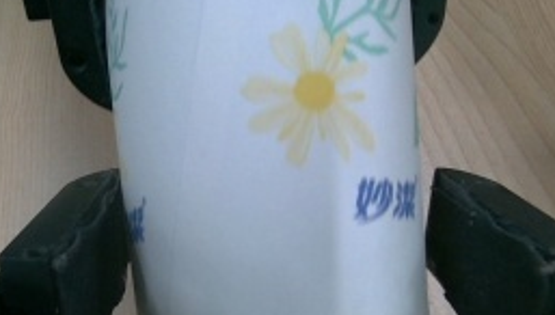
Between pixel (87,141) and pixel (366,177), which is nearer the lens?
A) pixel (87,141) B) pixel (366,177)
B
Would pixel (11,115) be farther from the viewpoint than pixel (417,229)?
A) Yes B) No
A
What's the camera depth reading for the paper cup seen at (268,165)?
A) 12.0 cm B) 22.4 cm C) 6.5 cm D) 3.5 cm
C
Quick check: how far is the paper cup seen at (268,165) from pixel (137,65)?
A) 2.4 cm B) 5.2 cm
A
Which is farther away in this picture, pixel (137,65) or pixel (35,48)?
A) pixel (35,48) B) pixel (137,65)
A
